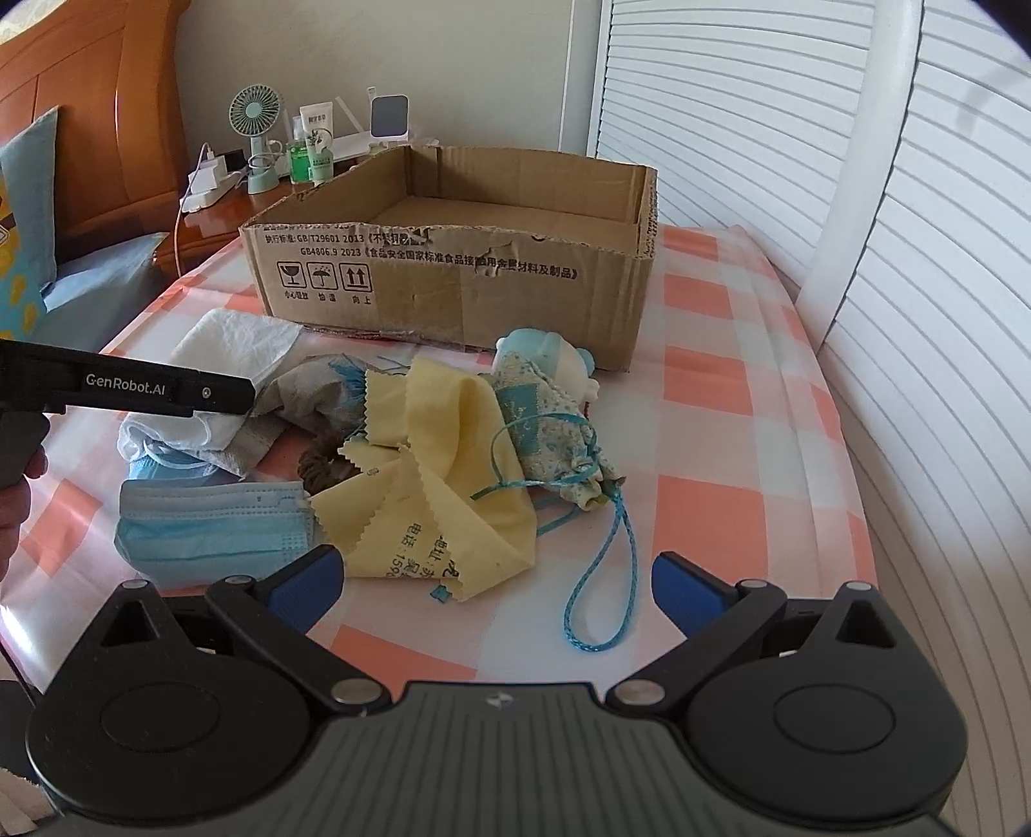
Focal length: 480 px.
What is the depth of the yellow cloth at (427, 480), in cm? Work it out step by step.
Real size: about 7.6 cm
Opposite edges: (318, 518), (490, 460)
Size in pixels = sqrt((490 - 318)^2 + (518 - 460)^2) = 182 px
Depth = focal length * real size / size in pixels = 480 * 7.6 / 182 = 20.0 cm
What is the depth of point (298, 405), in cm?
22.3
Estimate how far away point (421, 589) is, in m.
0.184
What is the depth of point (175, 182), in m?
0.647
